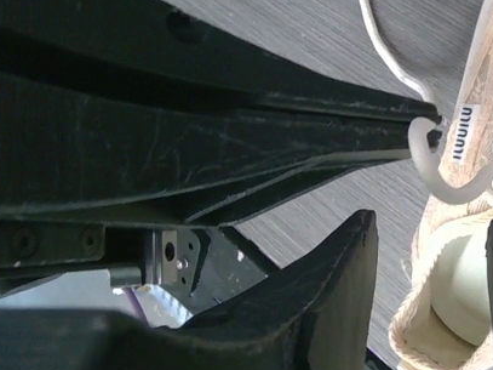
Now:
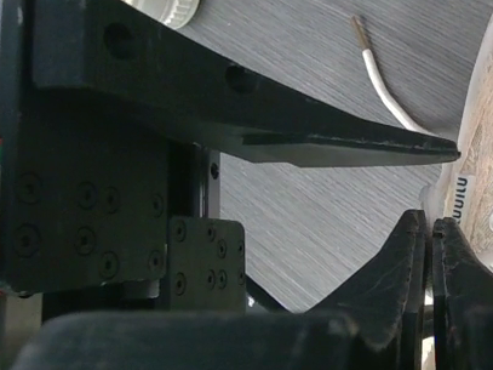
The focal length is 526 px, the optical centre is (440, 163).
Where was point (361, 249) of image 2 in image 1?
[356, 200]
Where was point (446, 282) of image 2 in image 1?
on the gripper
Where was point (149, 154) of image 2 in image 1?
moved
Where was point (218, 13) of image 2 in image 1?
out of view
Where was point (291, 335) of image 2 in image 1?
on the gripper
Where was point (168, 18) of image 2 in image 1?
out of view
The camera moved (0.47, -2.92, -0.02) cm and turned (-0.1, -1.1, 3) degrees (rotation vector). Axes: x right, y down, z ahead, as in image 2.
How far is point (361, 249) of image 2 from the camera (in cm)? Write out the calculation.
In image 1: (356, 200)
Lens distortion: small
With the camera's turn undone = (356, 200) rotated by (0.1, 1.1, -3) degrees = (368, 203)
Shift in y = 203 − 249 = -46 px
Pixels from centre = 203 − 163 = 40 px
Depth = (focal length × move down − pixels from centre × move ahead) / shift = (526 × (-2.92) − 40 × (-0.02)) / (-46) = (-1535.92 − (-0.8)) / (-46) = -1535.12 / (-46) = 33.4 cm
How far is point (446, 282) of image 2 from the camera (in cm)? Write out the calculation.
In image 1: it moves with the camera, so can't triangulate
Estimated depth ≈ 9.2 cm
